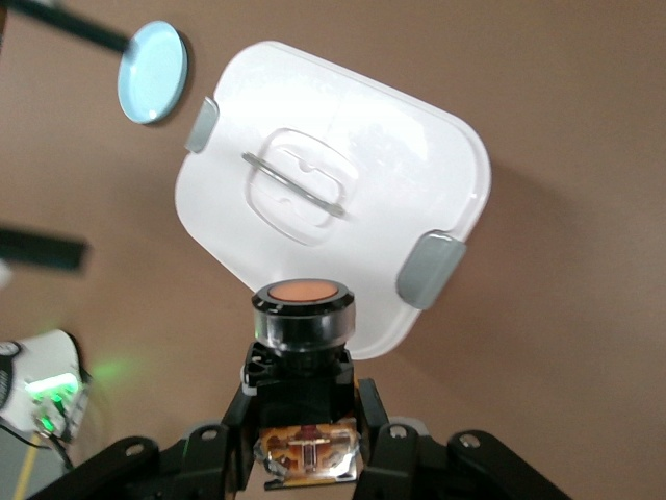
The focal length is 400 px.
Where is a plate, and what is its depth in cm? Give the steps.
Position in the image: (153, 65)
Endpoints: (152, 22), (152, 121)
Size in the image = 121 - 22 = 99 px
Physical size ≈ 18.7 cm
Depth = focal length × physical size / size in the image = 400 × 18.7 / 99 = 75.6 cm
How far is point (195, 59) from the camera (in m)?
0.707
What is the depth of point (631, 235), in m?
0.391
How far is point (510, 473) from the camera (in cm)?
9.5
